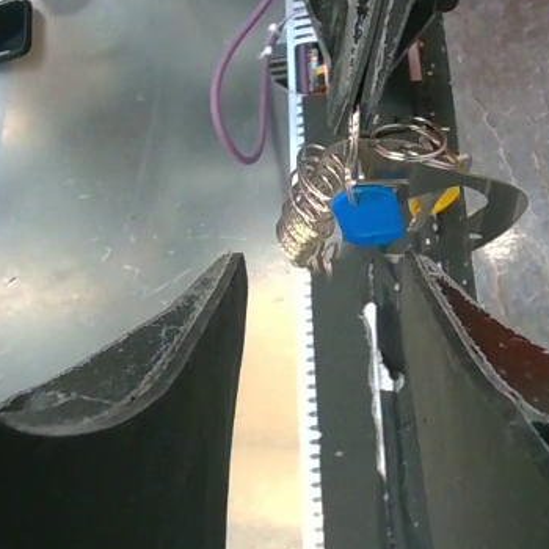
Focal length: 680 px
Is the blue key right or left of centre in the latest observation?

right

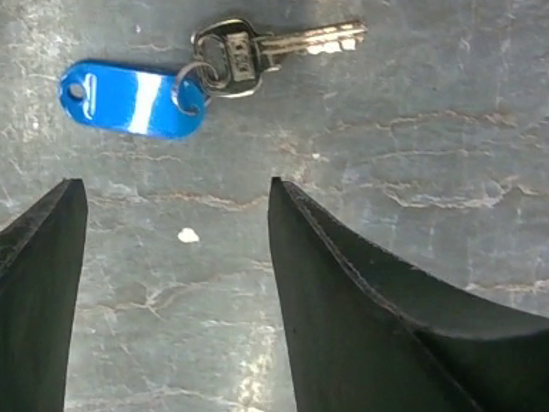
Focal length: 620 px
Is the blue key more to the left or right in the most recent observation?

left

